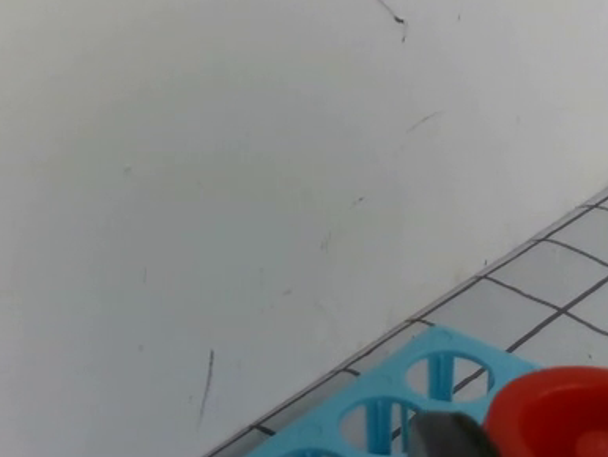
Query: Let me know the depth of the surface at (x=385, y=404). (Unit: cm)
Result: Estimated at 30.3cm.
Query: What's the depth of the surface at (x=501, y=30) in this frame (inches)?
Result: 16.0in, roughly.
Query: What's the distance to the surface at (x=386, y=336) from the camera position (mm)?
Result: It's about 408mm away.
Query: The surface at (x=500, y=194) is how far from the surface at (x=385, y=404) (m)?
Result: Roughly 0.168m in a straight line.
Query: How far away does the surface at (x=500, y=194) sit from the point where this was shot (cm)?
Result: Roughly 44.3cm from the viewpoint.
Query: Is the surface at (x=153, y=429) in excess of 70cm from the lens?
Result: no
